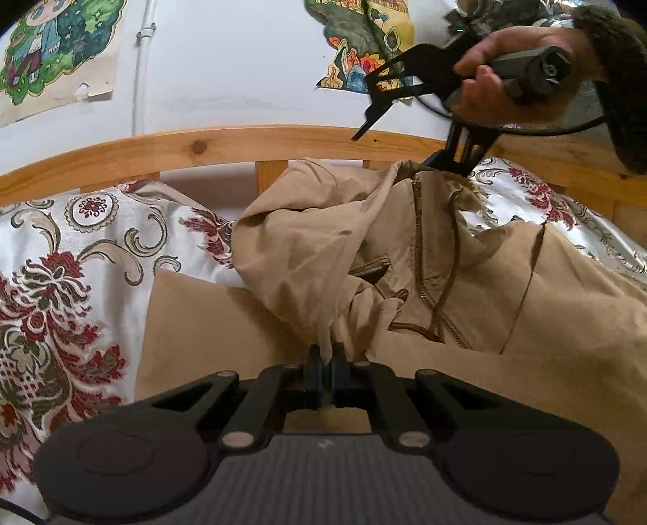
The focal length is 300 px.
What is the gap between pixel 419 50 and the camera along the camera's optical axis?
0.198 meters

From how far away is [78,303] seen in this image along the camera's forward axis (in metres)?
0.172

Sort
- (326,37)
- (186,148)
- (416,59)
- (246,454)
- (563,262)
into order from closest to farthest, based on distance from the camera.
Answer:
1. (246,454)
2. (416,59)
3. (563,262)
4. (186,148)
5. (326,37)

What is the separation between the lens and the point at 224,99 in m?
0.402

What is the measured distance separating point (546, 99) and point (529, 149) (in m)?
0.549

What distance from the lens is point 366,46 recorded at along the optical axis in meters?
0.468

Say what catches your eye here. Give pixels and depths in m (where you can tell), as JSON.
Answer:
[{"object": "tan jacket", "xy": [323, 250]}, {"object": "wooden bed rail", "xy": [201, 147], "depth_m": 0.359}, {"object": "floral bedcover", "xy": [60, 250]}]

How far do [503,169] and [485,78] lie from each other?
390 mm

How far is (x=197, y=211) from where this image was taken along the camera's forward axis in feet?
1.158

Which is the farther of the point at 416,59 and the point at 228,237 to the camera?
the point at 228,237

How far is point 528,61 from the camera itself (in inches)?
4.88

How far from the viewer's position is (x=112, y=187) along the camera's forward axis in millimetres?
297

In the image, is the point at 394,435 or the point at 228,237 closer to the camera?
the point at 394,435

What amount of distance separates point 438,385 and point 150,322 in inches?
6.77

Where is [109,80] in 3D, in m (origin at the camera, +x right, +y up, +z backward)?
(-0.338, 0.313, -0.296)

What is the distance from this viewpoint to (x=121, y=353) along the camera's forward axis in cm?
17.3

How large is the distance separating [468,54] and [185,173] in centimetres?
36.9

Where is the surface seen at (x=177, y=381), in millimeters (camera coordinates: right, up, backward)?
(-87, -59, -155)
